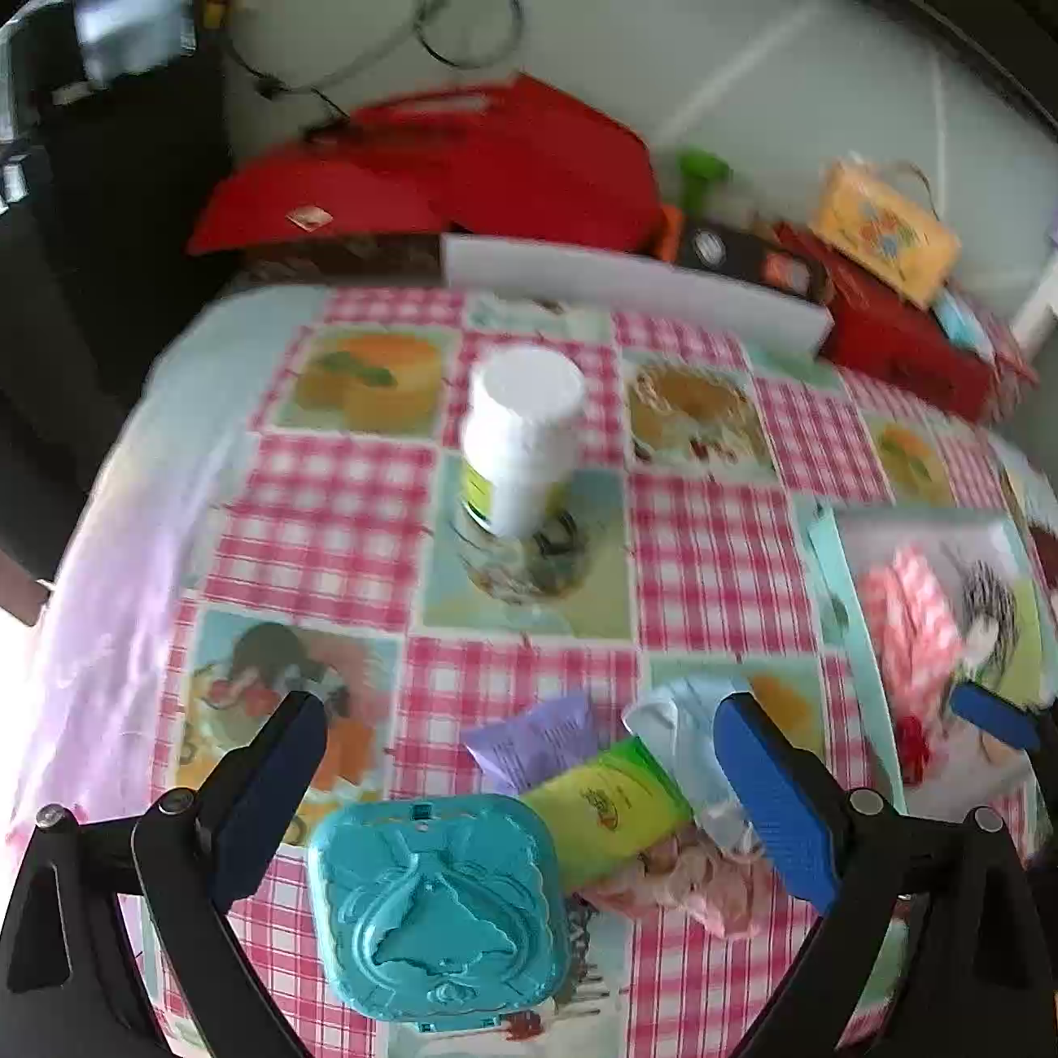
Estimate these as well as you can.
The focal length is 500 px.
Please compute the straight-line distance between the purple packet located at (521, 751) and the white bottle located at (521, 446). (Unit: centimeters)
13.9 cm
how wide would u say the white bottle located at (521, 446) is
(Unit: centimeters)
5.7 cm
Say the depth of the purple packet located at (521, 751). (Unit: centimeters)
21.9 cm
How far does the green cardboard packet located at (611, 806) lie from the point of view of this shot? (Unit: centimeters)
18.4 cm
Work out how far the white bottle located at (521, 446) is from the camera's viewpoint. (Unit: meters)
0.218 m
